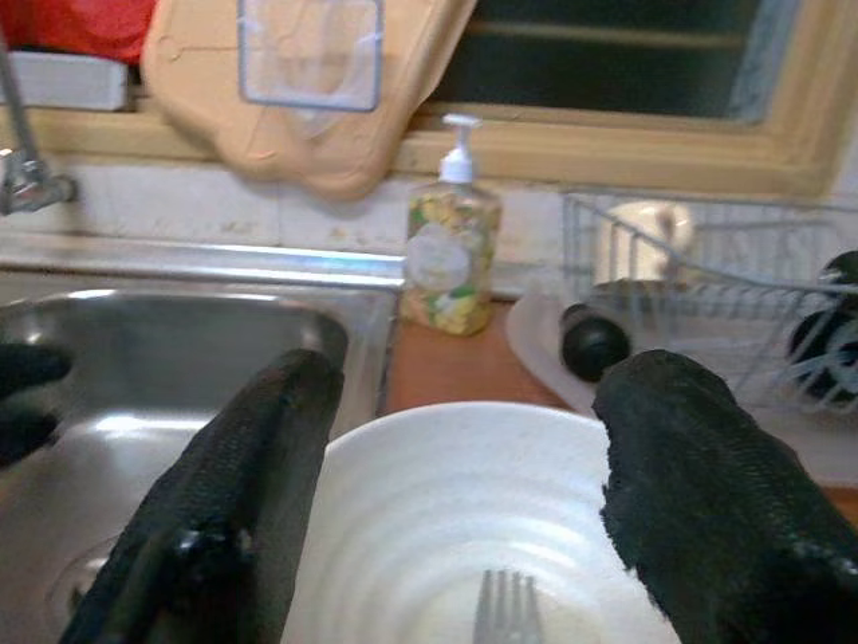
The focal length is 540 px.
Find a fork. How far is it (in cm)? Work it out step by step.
Location: (508, 611)
Edges: (477, 607), (538, 607)
Size in pixels = 538 - 477 = 61 px
Actual size ≈ 2.3 cm
Distance from the camera = focal length * actual size / size in pixels = 540 * 2.3 / 61 = 20.4 cm
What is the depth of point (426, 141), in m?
0.562
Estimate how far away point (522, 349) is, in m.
0.418
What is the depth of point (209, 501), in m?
0.061
